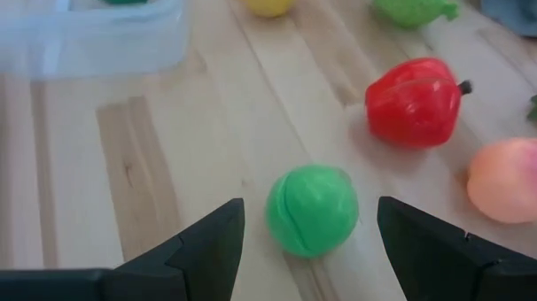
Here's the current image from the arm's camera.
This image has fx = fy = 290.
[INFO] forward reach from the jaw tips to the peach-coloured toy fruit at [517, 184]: 51 millimetres
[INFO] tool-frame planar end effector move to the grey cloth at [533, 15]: Right 217 millimetres, up 87 millimetres
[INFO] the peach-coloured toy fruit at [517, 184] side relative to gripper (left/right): Right
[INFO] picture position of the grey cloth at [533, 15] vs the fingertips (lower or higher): Higher
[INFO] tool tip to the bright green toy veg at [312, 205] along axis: 36 millimetres
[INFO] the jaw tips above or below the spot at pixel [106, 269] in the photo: Above
